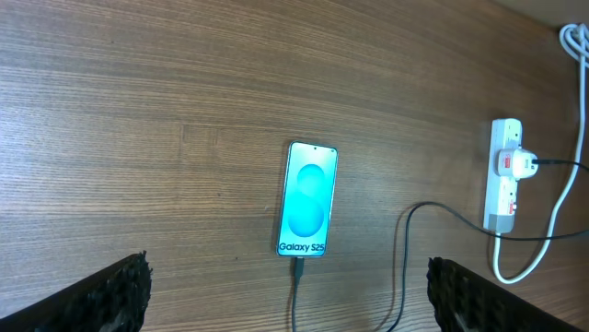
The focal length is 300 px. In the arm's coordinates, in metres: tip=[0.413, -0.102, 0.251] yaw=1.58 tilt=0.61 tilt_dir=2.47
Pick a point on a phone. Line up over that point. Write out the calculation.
Phone: pixel (311, 164)
Going straight down, the gripper lands at: (200, 195)
Error right in the image ≈ 0.137 m
Error up in the image ≈ 0.038 m
Image right, in the arm's axes = (cos(yaw), sin(yaw)) = (cos(1.58), sin(1.58)) = (-0.009, 1.000)
Image up, in the arm's axes = (-sin(yaw), cos(yaw)) = (-1.000, -0.009)
Move = error right · image right + error up · image up = 0.137 · (-0.009, 1.000) + 0.038 · (-1.000, -0.009) = (-0.039, 0.137) m
Target = tip + move = (0.413, -0.102) + (-0.039, 0.137) = (0.374, 0.035) m
Distance to move = √((-0.039)² + 0.137²) = 0.142 m
Lined up before the move (within 0.02 m)? 0.142 ≥ 0.02, so no
